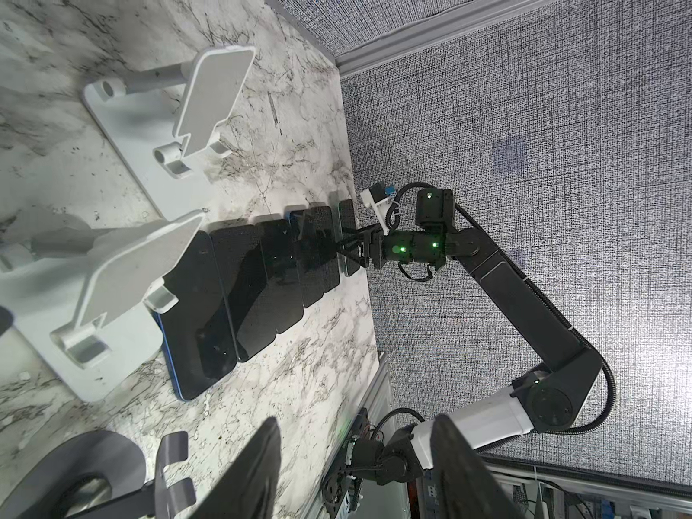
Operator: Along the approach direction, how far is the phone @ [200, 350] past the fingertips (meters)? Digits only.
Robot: 0.162
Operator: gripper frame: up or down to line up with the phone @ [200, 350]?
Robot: down
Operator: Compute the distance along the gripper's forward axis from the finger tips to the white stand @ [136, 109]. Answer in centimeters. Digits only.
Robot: 21.6
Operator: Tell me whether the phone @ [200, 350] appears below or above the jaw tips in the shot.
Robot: above
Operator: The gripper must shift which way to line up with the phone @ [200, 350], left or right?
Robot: left
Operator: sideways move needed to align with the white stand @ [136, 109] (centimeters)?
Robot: left by 18.1
